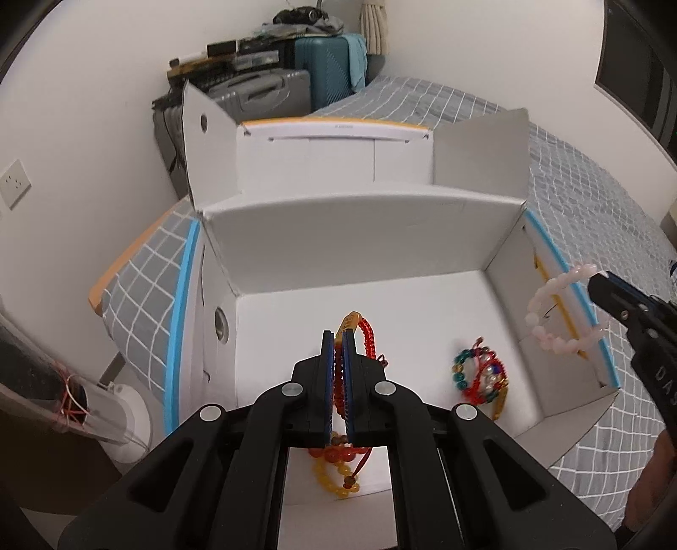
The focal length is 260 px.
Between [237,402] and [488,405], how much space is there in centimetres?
25.1

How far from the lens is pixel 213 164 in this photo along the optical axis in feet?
0.761

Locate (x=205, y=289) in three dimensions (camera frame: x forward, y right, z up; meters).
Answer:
(0.184, -0.102, -0.009)

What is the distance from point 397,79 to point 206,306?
3.847 ft

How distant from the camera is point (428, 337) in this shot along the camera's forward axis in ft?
0.857

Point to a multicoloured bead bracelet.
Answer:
[480, 375]

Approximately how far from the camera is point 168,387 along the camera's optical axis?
0.359 feet

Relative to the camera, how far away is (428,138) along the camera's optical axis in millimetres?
407

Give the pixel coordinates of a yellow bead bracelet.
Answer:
[336,482]

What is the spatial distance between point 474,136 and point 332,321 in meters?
0.325

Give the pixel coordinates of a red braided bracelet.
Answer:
(367, 336)

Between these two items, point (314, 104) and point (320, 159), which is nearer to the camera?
point (320, 159)

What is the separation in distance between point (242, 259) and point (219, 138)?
0.154 metres

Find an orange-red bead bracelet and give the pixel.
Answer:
(339, 453)

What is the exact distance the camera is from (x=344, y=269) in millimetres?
272

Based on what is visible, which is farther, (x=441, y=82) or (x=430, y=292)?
(x=441, y=82)

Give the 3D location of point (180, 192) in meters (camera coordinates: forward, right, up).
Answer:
(0.683, -0.493, 0.271)

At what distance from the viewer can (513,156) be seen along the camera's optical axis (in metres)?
0.235

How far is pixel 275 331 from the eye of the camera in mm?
258

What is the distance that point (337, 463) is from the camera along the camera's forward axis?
0.602ft

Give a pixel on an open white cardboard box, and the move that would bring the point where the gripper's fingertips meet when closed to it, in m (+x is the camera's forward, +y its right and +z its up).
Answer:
[359,237], offset (0.107, 0.021, 0.072)

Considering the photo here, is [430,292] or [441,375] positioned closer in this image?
[441,375]
